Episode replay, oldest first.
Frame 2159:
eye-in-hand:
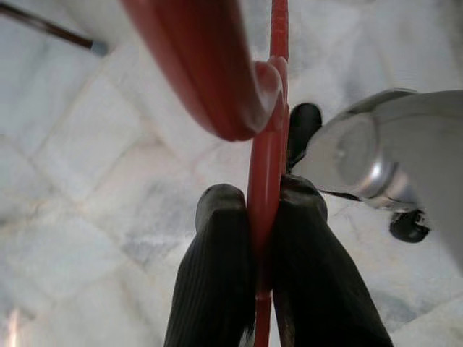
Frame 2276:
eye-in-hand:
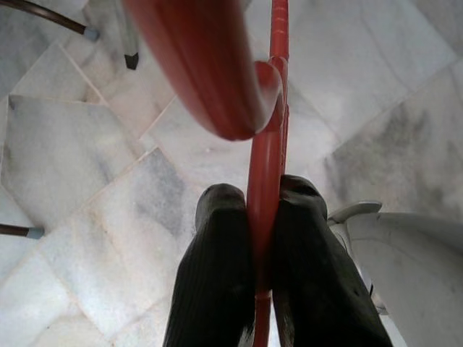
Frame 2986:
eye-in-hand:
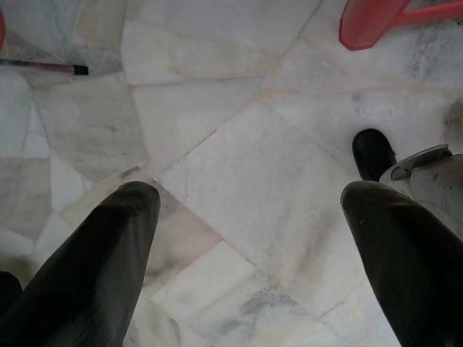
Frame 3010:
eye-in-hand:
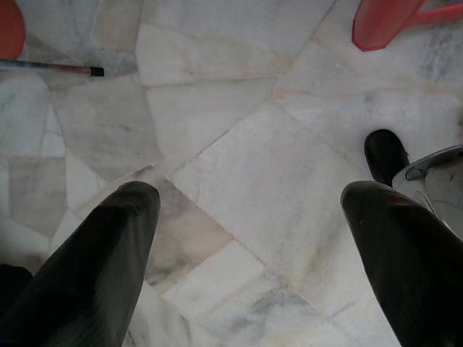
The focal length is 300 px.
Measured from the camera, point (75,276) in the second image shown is 67.3 cm away.
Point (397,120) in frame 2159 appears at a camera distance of 23.3 cm.
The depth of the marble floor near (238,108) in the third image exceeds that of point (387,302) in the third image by 58.8 cm.
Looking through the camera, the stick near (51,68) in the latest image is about 70.3 cm away.
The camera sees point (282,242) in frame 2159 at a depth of 6.6 cm.
